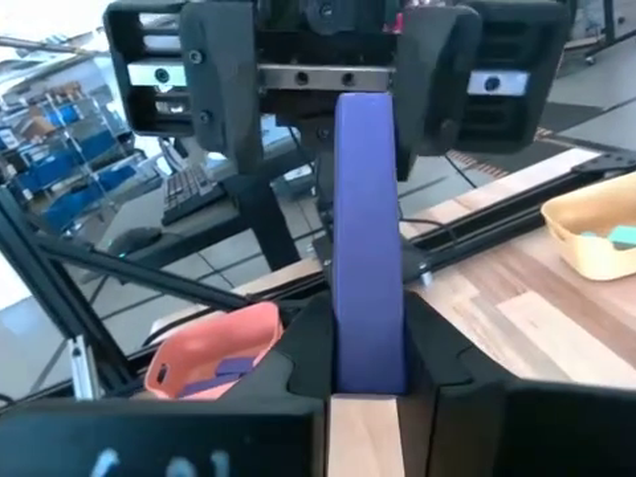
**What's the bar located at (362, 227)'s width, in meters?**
0.015 m

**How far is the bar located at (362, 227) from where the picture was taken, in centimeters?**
10.1 cm

